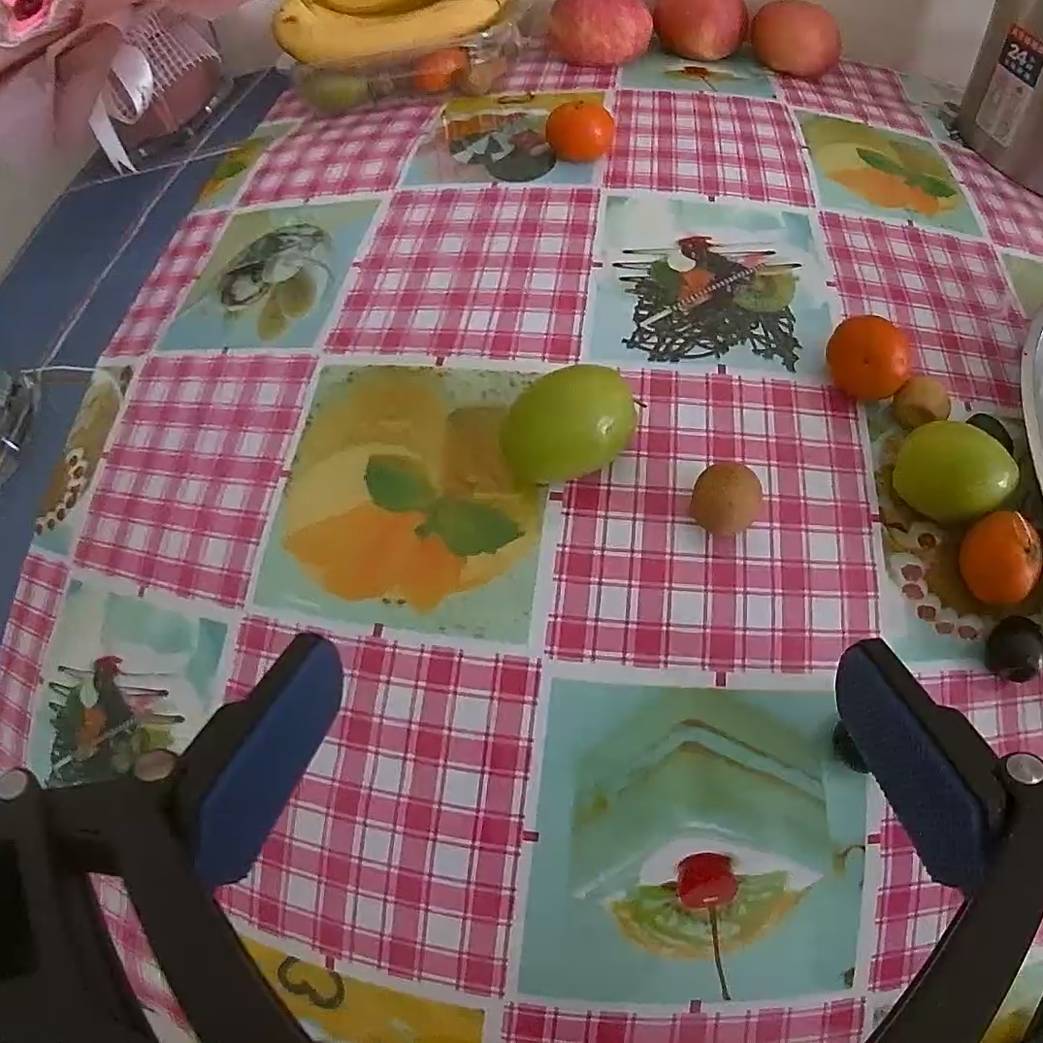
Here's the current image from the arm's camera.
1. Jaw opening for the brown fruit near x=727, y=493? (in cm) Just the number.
2.4
